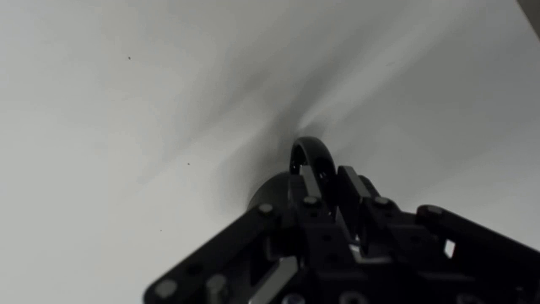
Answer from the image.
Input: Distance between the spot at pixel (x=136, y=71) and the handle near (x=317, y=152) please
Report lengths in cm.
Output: 15.2cm.
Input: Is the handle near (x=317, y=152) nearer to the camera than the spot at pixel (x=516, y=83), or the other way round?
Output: The handle near (x=317, y=152).
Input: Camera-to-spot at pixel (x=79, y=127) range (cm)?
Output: 24.4cm.
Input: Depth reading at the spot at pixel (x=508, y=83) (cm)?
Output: 24.6cm.
